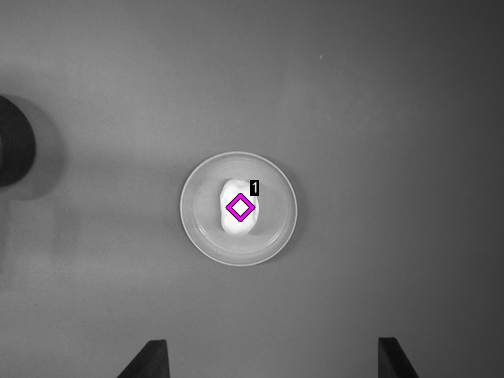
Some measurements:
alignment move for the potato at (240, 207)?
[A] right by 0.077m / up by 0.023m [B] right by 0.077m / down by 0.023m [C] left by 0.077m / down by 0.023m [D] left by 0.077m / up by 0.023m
[D]
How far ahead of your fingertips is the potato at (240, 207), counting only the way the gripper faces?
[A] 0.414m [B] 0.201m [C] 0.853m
[A]
